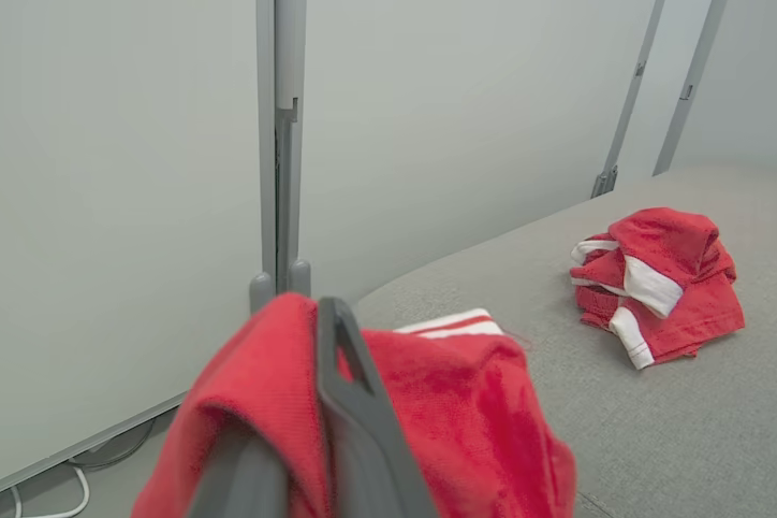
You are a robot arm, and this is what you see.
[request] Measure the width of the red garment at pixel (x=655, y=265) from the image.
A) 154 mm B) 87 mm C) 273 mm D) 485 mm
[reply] A
